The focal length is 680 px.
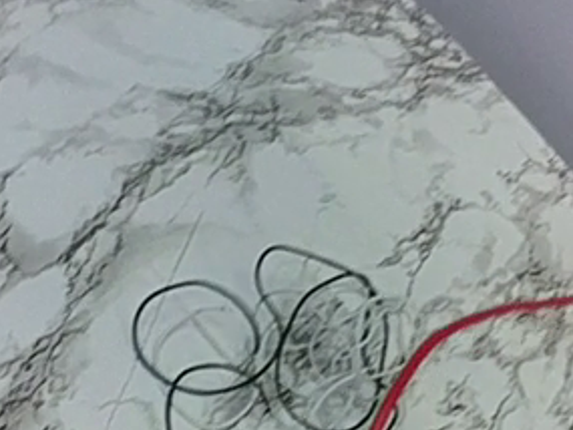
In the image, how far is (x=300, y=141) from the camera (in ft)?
1.354

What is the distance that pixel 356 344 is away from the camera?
0.350 m

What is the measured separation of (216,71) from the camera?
0.413 m

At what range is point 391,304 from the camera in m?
0.375

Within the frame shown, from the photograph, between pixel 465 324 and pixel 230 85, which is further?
pixel 230 85

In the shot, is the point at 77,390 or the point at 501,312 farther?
the point at 501,312

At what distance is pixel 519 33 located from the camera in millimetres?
586

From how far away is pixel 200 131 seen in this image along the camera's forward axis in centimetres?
38.0

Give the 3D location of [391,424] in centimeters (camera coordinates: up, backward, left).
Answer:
(-10.6, -33.0, -5.2)

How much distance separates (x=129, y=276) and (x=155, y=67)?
0.140 m

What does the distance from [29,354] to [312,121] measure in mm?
233

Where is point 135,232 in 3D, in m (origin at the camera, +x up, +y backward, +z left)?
(-0.008, -0.326, 0.074)

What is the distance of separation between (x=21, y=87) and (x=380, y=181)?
224 millimetres

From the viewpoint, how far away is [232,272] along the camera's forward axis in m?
0.339

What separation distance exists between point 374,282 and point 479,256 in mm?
94

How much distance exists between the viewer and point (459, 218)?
44.3cm

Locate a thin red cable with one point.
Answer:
[449, 328]

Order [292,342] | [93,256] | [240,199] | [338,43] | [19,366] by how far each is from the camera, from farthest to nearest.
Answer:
1. [338,43]
2. [240,199]
3. [292,342]
4. [93,256]
5. [19,366]
